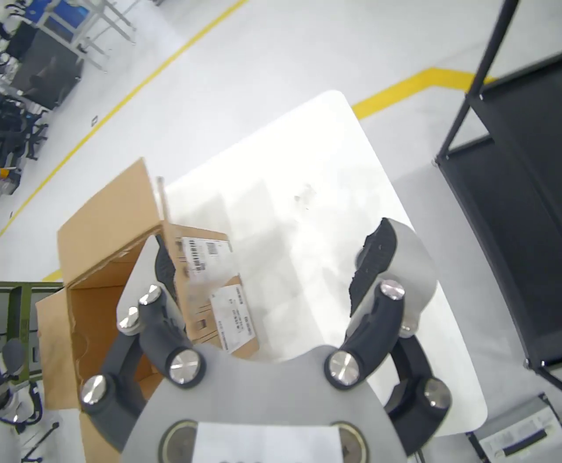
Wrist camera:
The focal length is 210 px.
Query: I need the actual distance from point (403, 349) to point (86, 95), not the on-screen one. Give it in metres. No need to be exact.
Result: 4.18 m.
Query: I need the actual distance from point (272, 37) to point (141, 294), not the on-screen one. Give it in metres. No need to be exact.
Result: 1.94 m.
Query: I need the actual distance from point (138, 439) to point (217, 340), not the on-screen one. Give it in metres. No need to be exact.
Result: 0.28 m.
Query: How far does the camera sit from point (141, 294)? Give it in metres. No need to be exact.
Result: 0.08 m.
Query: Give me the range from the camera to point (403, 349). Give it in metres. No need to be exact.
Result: 0.08 m.
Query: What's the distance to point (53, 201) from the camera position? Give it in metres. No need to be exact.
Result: 2.33 m.
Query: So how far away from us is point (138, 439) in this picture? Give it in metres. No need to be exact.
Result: 0.04 m.
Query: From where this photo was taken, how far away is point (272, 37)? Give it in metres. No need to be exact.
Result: 1.45 m.
